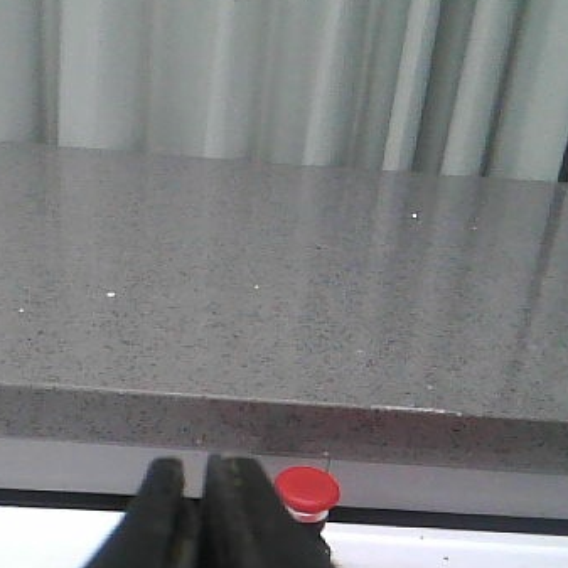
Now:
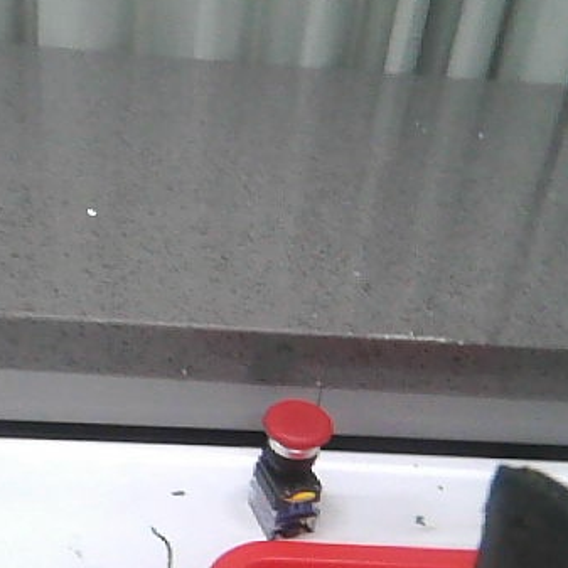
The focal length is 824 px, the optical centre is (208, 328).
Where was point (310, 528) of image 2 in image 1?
out of view
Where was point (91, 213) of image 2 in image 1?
[110, 295]
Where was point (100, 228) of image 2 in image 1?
[118, 308]
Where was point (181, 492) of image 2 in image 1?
hidden
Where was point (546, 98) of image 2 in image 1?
[537, 194]
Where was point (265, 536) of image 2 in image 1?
out of view
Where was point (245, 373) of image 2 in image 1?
[256, 443]
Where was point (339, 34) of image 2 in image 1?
[339, 136]
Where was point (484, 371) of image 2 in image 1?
[483, 442]
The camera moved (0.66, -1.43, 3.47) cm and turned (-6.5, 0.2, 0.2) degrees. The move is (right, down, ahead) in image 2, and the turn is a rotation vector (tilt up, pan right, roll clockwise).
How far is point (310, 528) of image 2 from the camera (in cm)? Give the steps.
Match in image 1: out of view, so can't triangulate
Depth ≈ 48.0 cm
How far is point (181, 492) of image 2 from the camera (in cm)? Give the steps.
Match in image 1: hidden, so can't triangulate
Depth ≈ 50.3 cm
